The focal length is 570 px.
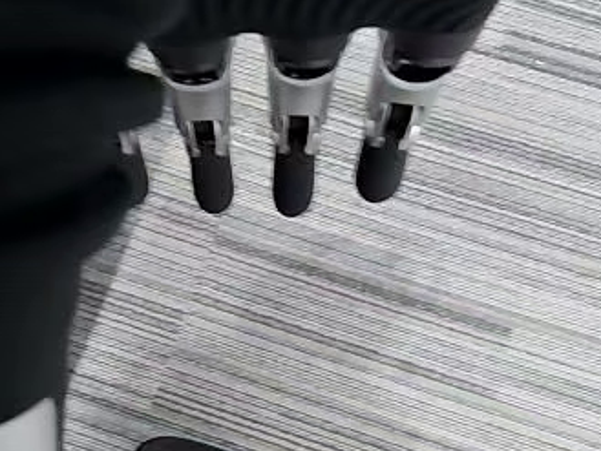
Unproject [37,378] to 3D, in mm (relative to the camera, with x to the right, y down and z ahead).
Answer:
(-31, 18, 63)

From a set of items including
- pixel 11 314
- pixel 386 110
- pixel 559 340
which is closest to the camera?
pixel 11 314

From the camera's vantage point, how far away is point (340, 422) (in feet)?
1.712

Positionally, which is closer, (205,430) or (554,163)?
(205,430)

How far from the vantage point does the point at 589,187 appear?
2.120 feet

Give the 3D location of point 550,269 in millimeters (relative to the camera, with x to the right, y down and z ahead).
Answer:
(250, 47, 605)

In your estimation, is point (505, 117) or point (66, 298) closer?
point (66, 298)

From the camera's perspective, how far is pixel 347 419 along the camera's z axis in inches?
20.62

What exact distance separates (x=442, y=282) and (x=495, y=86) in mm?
234

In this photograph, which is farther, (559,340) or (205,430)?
(559,340)

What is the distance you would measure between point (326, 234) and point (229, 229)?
0.099 m

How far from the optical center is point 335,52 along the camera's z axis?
153 mm

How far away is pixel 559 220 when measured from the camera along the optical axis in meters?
0.628

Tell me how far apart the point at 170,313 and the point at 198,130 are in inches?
15.92

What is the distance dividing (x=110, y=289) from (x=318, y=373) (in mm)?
221

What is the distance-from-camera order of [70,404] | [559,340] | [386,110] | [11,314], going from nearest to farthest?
[11,314], [386,110], [70,404], [559,340]

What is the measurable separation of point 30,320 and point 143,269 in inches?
20.49

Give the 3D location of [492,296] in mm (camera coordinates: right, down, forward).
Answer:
(190, 72, 587)

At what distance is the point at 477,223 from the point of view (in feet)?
2.027

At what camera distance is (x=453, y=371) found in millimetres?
552

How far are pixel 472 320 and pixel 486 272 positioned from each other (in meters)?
0.053

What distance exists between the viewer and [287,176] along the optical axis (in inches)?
7.64

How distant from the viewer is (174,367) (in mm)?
526
